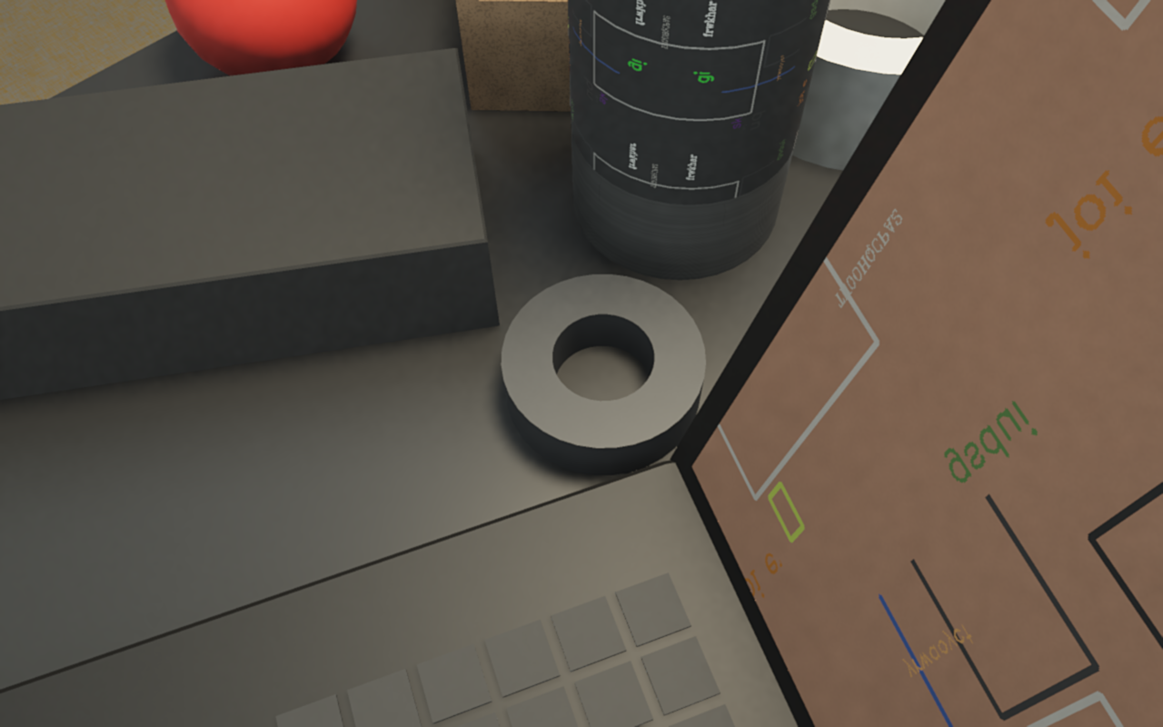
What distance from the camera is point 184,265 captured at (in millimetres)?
290

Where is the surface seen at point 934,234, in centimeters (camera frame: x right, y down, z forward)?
(6.6, -2.4, 18.3)

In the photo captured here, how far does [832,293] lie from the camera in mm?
212

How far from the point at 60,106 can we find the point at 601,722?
262 mm

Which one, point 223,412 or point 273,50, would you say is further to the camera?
point 273,50

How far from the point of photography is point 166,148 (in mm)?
315

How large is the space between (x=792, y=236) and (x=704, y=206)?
2.23 inches

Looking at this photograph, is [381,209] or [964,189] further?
[381,209]

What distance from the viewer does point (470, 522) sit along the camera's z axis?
296mm

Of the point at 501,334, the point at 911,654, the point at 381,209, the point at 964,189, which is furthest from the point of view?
the point at 501,334

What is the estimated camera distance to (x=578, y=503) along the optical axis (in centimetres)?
28.6

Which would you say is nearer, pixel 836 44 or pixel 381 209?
pixel 381 209

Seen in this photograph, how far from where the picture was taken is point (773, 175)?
1.033 ft

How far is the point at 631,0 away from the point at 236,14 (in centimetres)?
17.0

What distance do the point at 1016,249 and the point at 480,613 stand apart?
170 mm

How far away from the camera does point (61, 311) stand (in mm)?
288

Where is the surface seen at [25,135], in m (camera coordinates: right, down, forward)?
(-0.181, -0.074, 0.318)

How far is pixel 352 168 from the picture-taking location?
0.309 meters

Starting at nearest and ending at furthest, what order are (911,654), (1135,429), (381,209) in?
(1135,429) < (911,654) < (381,209)

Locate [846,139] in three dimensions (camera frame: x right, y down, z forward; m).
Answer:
(0.097, -0.082, 0.356)

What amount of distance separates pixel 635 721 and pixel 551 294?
134 millimetres

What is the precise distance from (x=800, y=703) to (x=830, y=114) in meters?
0.205

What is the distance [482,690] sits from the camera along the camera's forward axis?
0.258m
